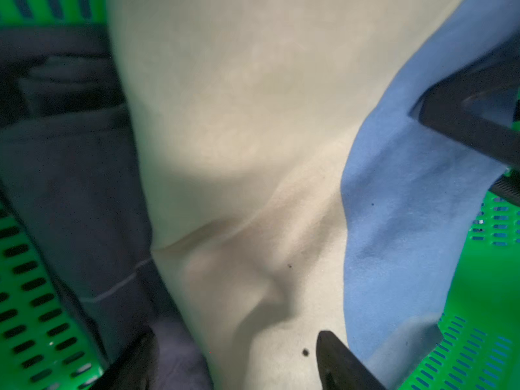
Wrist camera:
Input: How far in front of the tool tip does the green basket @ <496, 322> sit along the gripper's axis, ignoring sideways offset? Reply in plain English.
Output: The green basket @ <496, 322> is 4.8 centimetres ahead.
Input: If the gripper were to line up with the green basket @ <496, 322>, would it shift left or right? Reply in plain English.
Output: Should be right.
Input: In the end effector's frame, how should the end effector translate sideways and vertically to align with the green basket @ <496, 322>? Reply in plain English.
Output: You'd move 20.0 centimetres to the right and 6.7 centimetres down.
